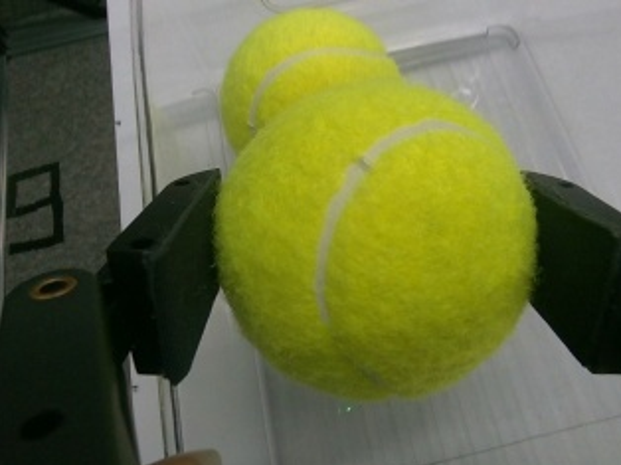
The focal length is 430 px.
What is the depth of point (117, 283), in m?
0.075
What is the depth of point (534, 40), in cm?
21.0
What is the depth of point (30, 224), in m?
0.933
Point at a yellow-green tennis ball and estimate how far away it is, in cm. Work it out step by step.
Position in the image: (313, 50)
Endpoints: (223, 99), (370, 31)
Apparent size = sqrt((370 - 223)**2 + (99 - 31)**2) = 162 px
Real size ~ 5.3 cm
Depth = focal length * real size / apparent size = 430 * 5.3 / 162 = 14.1 cm
